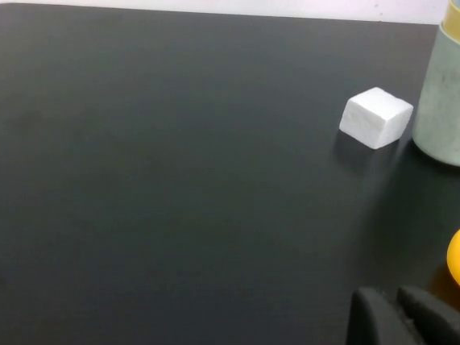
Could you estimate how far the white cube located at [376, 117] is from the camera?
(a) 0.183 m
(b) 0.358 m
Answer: b
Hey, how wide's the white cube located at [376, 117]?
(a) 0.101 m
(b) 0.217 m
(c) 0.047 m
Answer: c
